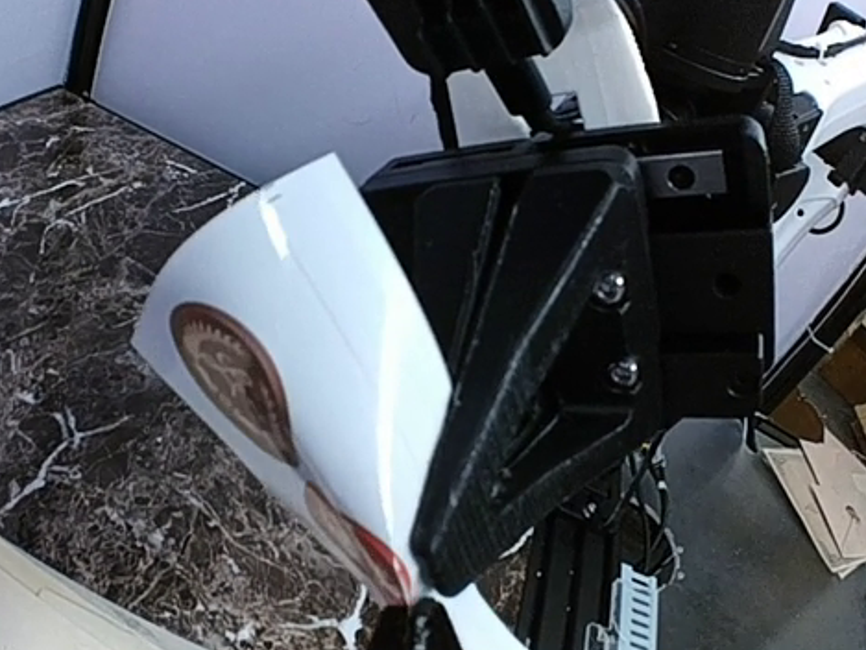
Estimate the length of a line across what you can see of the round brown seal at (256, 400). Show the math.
Real size ≈ 2.6 cm
Edges: (184, 304), (298, 456)
Apparent size = sqrt((298 - 184)^2 + (456 - 304)^2) = 190 px
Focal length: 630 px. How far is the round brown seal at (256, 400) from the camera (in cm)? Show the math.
Distance = focal length * real size / apparent size = 630 * 2.6 / 190 = 8.6 cm
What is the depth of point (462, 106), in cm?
15.8
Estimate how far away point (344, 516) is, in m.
0.09
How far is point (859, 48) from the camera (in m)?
0.31
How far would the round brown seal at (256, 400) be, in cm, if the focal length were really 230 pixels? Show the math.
Distance = focal length * real size / apparent size = 230 * 2.6 / 190 = 3.1 cm
